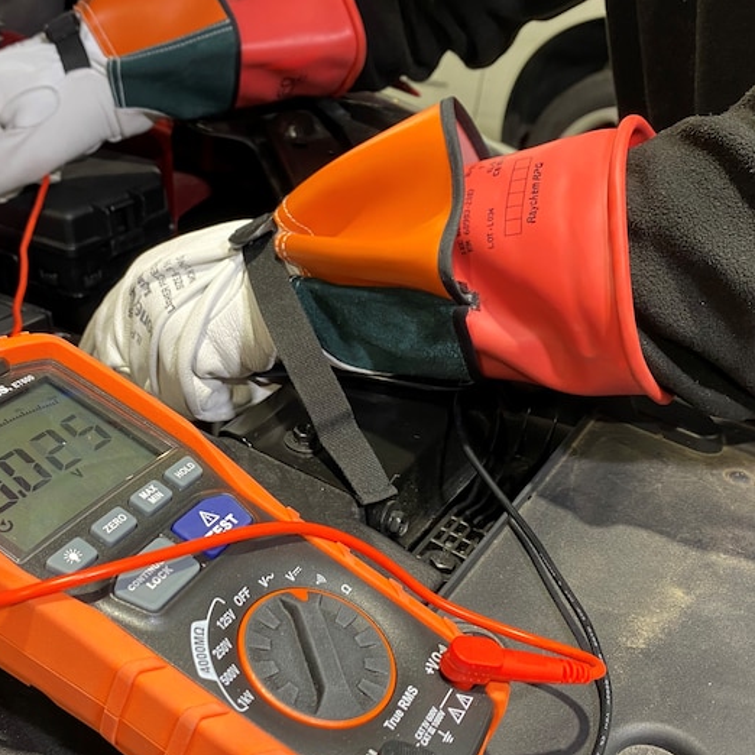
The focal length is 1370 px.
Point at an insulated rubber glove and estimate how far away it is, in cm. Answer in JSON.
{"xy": [408, 275], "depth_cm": 66.5}
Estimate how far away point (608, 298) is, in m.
0.64
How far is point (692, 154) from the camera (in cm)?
63.5
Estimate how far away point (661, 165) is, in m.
0.64
